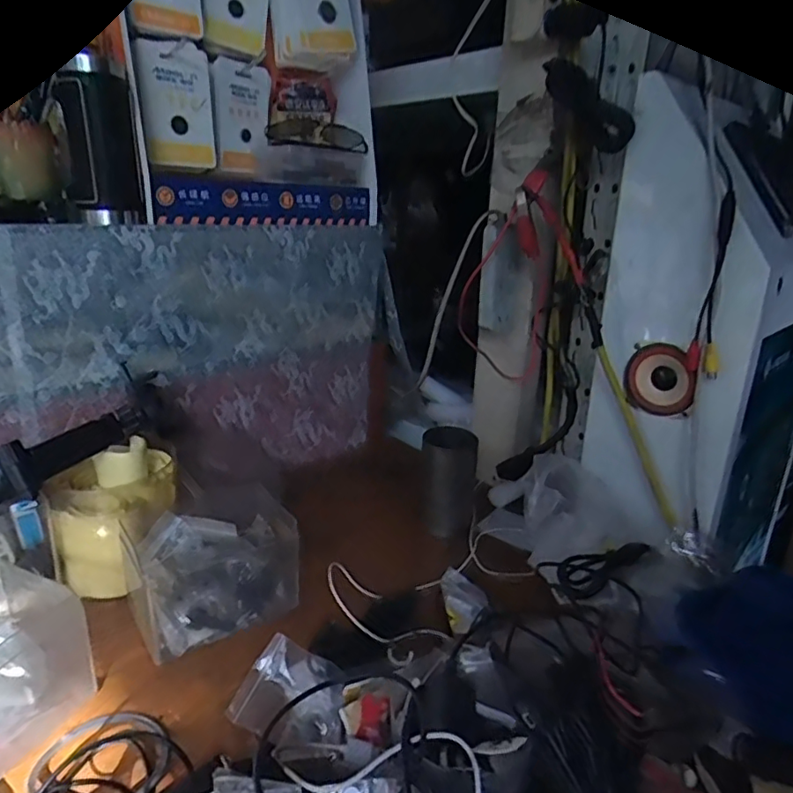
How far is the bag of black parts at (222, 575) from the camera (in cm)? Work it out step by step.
Endpoints: (129, 598), (298, 530)
Actual span ≈ 17.0 cm
Span in pixels = sqrt((298 - 129)^2 + (598 - 530)^2) = 182 px
Focal length ≈ 580 px
Distance from the camera = focal length * actual span / span in pixels = 580 * 17.0 / 182 = 54.2 cm
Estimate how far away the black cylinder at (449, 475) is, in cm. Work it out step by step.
Endpoints: (449, 426), (449, 538)
Actual span ≈ 13.3 cm
Span in pixels = 538 - 426 = 112 px
Distance from the camera = focal length * actual span / span in pixels = 580 * 13.3 / 112 = 68.9 cm
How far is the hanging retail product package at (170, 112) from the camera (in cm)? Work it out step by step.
Endpoints: (171, 40), (183, 169)
Actual span ≈ 14.9 cm
Span in pixels = sqrt((183 - 171)^2 + (169 - 40)^2) = 130 px
Distance from the camera = focal length * actual span / span in pixels = 580 * 14.9 / 130 = 66.5 cm
